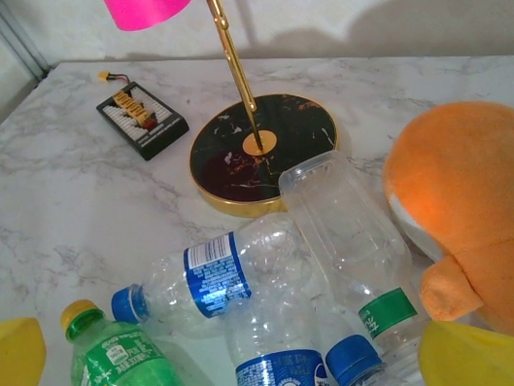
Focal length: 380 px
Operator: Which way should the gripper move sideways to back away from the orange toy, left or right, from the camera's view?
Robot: Left
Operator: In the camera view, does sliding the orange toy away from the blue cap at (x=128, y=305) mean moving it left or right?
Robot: Right
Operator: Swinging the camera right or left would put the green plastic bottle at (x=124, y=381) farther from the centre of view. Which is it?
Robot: Right
